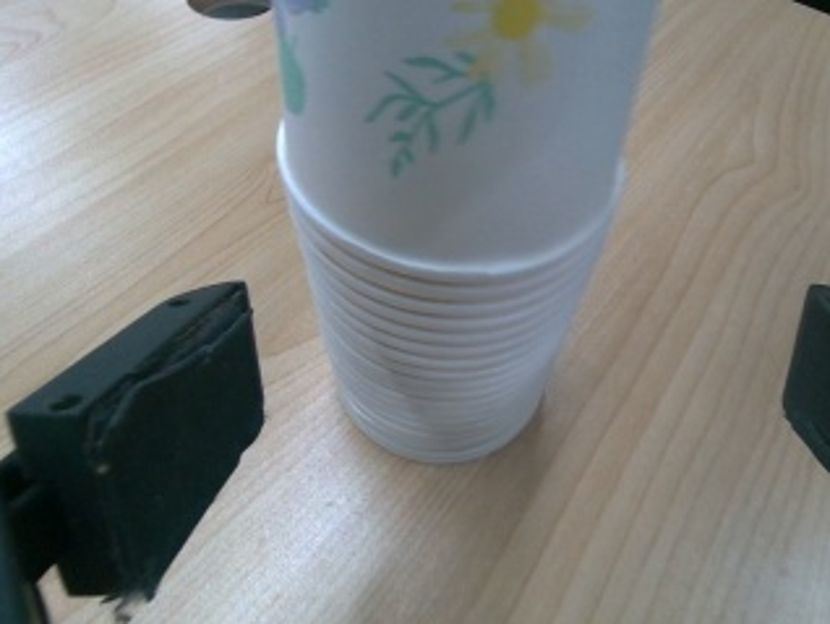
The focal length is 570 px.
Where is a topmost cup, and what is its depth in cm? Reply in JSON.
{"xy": [458, 97], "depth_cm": 7.8}
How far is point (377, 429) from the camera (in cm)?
17.1
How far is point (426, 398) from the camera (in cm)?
14.3
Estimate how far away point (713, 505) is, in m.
0.182
